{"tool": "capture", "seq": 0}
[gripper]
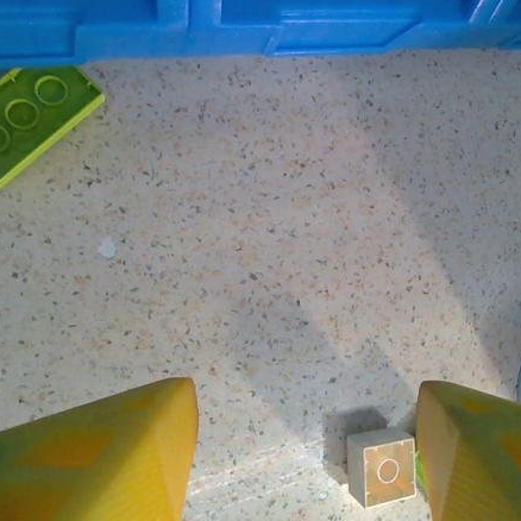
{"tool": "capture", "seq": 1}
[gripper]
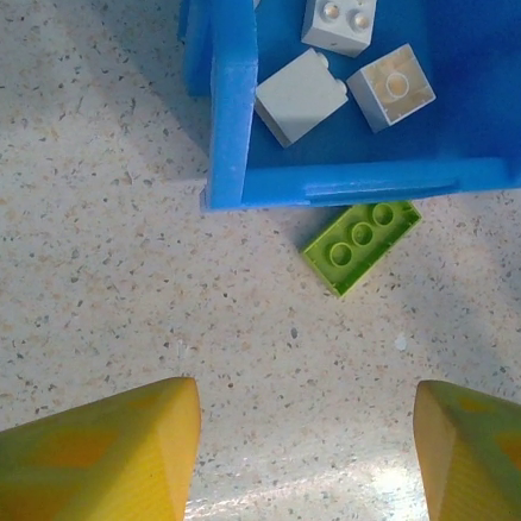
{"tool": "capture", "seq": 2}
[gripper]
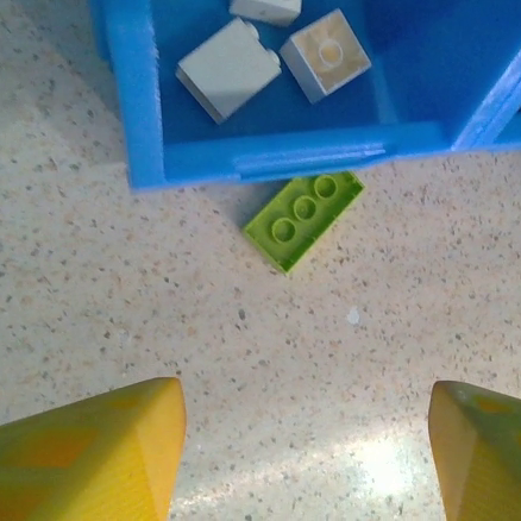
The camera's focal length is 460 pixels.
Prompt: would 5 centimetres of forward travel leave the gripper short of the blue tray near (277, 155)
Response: Yep.

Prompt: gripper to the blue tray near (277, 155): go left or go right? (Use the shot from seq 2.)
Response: Left.

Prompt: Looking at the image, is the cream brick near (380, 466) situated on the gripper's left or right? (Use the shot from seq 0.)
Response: Right.

